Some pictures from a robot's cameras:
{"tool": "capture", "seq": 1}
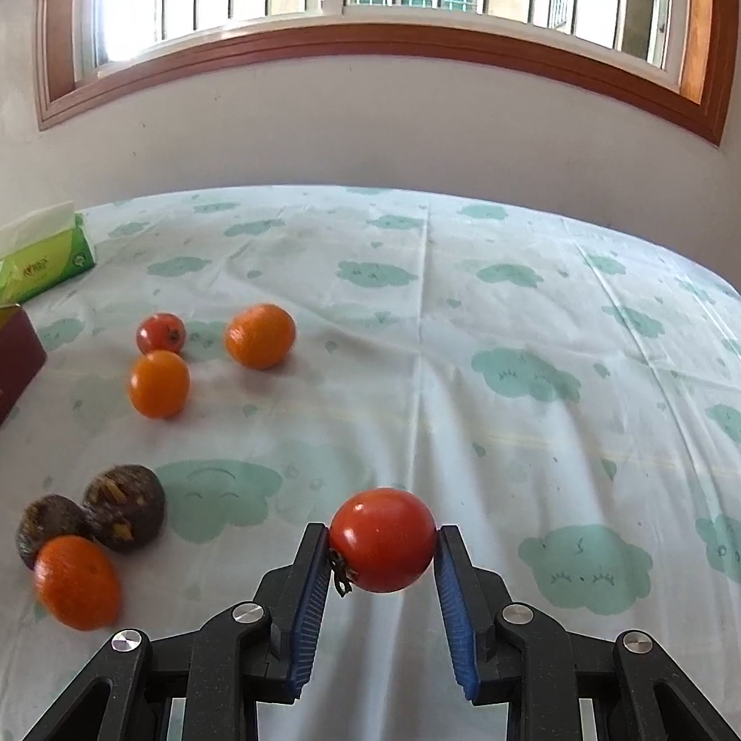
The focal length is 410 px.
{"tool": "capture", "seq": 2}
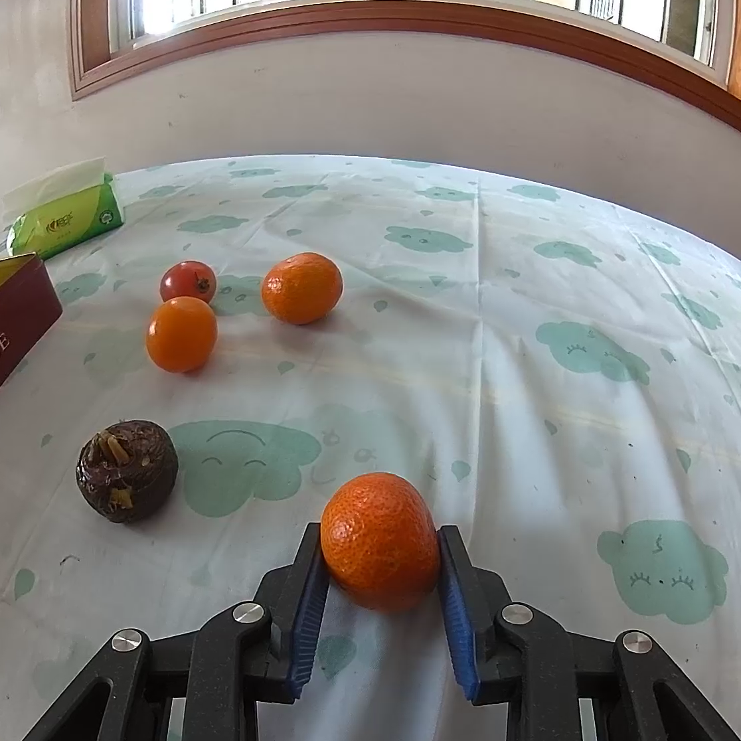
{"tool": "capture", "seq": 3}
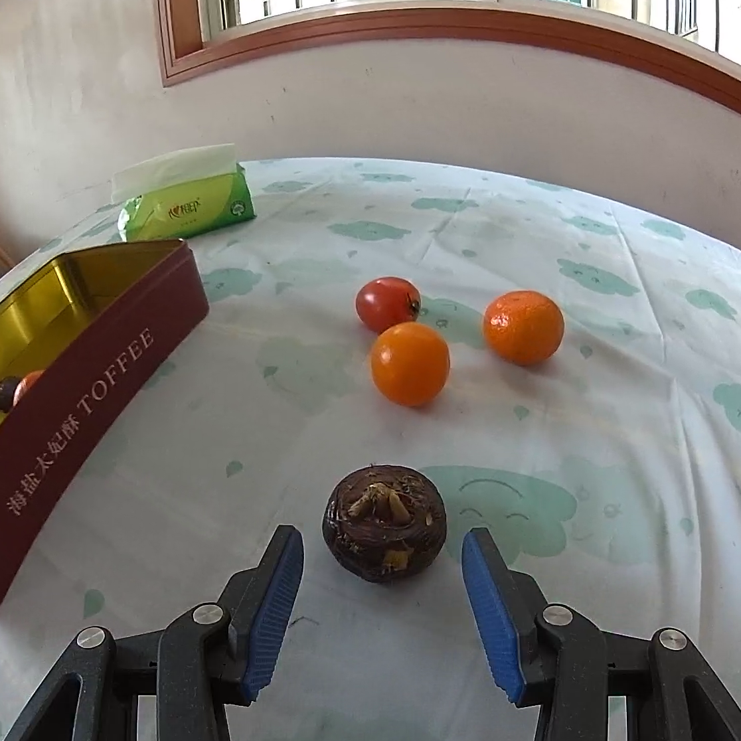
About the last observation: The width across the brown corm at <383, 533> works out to 39 millimeters.
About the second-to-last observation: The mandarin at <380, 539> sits 96 millimeters from the camera.
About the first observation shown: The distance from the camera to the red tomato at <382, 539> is 105 millimeters.
